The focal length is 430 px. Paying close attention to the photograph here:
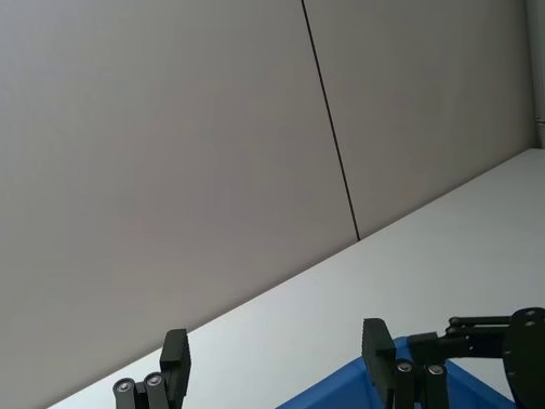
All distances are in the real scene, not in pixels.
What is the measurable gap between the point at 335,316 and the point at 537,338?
1.020ft

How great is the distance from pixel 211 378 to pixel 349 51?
46.1 centimetres

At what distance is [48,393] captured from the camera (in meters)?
0.475

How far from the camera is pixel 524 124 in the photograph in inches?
31.54

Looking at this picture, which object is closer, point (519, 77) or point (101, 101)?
point (101, 101)

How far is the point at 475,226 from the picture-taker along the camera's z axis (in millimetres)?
617

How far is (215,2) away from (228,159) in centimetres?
19.0

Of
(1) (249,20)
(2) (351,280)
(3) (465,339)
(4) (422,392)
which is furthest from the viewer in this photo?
(2) (351,280)

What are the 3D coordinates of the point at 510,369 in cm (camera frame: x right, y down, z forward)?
(10.8, 7.5, 19.9)

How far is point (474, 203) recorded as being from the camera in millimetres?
679

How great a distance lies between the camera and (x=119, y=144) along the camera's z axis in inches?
18.82

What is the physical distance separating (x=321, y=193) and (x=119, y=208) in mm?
282

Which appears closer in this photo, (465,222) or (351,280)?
(351,280)

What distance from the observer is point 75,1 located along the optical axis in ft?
1.420

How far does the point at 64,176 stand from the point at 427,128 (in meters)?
0.541

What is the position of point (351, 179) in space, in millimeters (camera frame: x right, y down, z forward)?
(118, -38, 642)

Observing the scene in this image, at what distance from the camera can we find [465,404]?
0.294 meters

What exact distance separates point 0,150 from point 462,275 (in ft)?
1.757

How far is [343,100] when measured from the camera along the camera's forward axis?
610 mm

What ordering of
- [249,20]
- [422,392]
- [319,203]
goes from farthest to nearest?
[319,203] → [249,20] → [422,392]

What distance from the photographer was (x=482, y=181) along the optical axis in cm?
74.4

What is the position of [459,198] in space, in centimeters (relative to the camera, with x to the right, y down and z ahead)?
(30.5, -1.0, 71.1)

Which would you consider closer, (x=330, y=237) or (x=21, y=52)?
(x=21, y=52)
